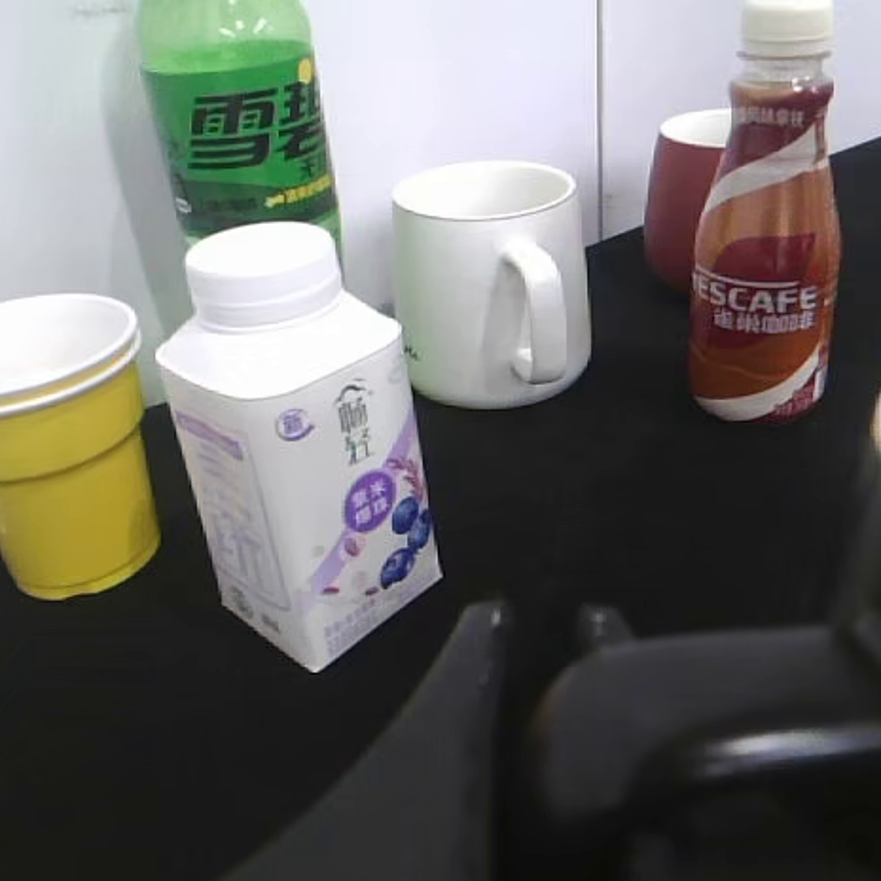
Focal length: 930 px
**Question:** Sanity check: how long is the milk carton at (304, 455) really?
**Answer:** Around 12.7 centimeters.

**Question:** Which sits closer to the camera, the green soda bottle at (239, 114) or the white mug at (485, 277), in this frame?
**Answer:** The green soda bottle.

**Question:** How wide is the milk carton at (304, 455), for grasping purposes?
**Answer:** Around 6.8 centimeters.

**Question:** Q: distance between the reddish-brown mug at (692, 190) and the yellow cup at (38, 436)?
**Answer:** Around 32.9 centimeters.

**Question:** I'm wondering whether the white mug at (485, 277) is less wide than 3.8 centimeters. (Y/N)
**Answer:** N.

